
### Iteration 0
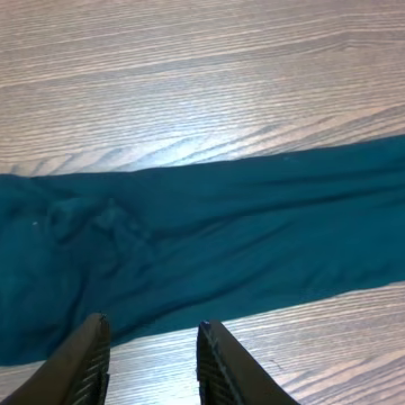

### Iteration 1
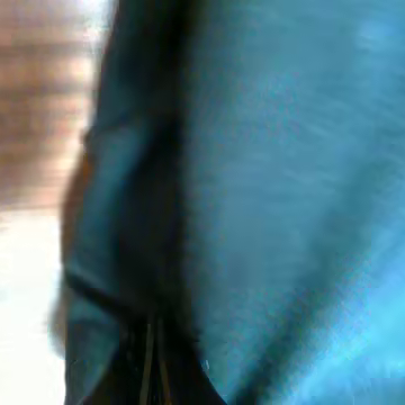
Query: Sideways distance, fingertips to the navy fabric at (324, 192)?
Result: 55 millimeters right
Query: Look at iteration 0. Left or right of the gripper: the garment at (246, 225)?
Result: right
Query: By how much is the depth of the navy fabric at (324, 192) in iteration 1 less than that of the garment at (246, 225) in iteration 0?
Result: 298 millimeters
